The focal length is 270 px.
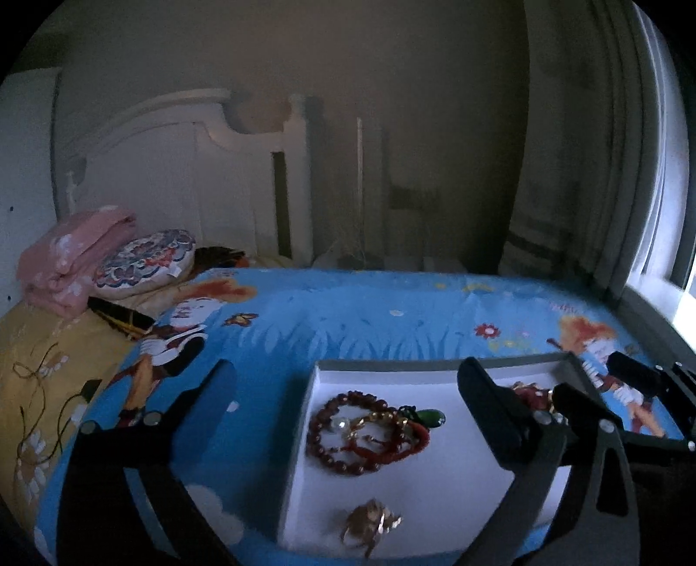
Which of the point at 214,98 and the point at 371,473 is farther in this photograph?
the point at 214,98

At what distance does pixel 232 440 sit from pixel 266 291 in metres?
0.25

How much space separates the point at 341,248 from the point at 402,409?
29.69 inches

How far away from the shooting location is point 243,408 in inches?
8.79

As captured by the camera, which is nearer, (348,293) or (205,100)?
(348,293)

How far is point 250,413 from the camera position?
8.62 inches

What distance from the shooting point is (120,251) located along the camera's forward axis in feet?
2.06

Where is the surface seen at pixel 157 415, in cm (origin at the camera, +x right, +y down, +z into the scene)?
(-6.0, 4.2, 6.2)

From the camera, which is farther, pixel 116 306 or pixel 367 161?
pixel 367 161

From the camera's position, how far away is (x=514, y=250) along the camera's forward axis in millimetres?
640

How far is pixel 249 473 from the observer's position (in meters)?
0.16

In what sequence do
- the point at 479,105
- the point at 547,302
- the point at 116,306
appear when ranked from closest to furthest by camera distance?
the point at 547,302 < the point at 116,306 < the point at 479,105

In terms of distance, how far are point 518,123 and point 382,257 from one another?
0.72 metres

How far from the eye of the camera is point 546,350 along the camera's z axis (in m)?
0.28

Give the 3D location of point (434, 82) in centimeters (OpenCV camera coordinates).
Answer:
(28.5, -66.1, 67.1)

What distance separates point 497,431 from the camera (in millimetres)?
67

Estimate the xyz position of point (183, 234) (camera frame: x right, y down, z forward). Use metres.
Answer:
(-0.529, -0.158, 0.741)

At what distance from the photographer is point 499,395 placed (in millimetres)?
74

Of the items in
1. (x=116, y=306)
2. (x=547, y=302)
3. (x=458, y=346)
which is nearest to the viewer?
(x=458, y=346)

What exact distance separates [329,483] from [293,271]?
1.189 feet

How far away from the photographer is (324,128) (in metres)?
0.78

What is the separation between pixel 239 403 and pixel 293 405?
0.179 feet

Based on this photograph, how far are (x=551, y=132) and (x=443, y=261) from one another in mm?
596
